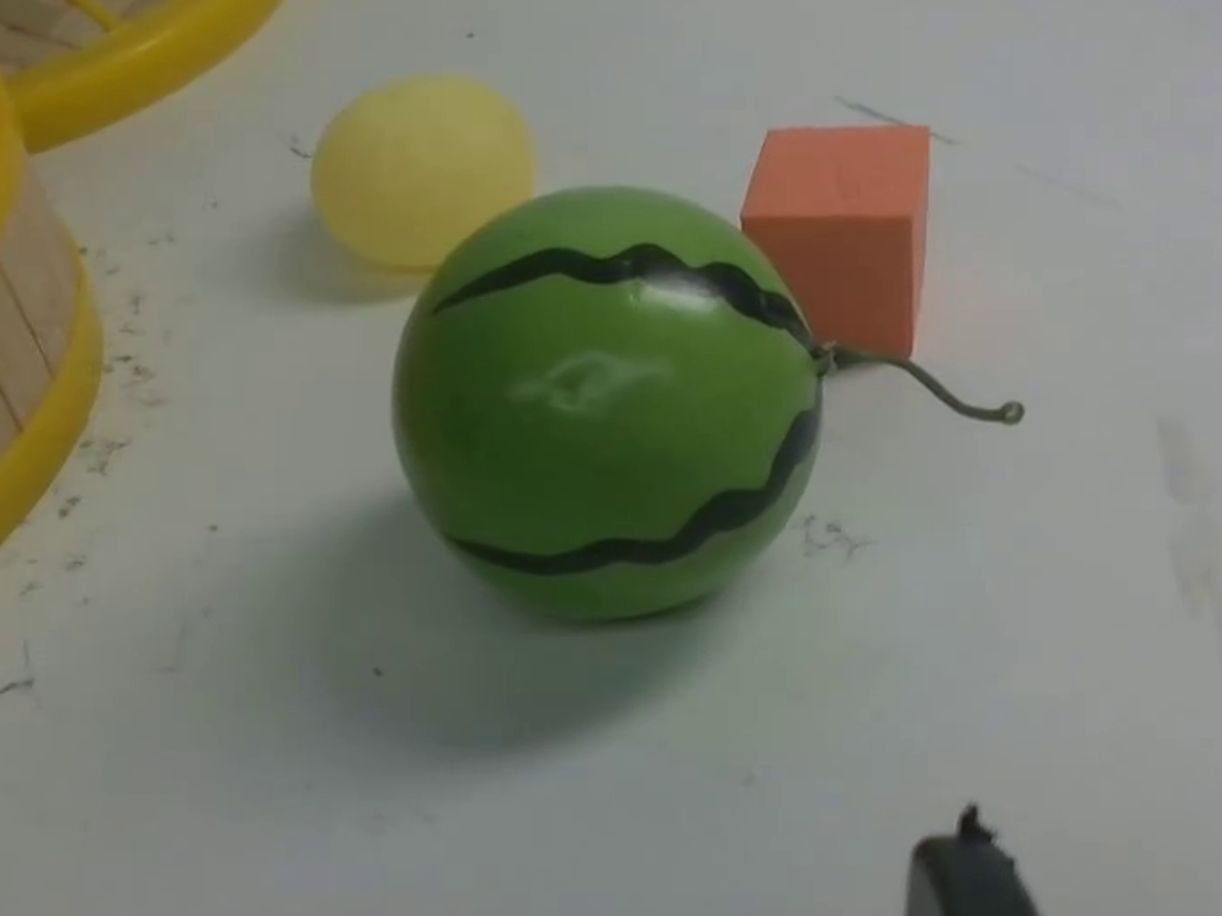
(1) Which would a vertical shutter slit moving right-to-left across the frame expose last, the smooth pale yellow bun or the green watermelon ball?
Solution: the smooth pale yellow bun
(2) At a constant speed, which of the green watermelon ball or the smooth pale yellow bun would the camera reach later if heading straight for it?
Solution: the smooth pale yellow bun
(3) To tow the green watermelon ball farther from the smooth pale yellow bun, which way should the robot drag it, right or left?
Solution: right
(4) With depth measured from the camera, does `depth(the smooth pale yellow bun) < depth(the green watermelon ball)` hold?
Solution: no
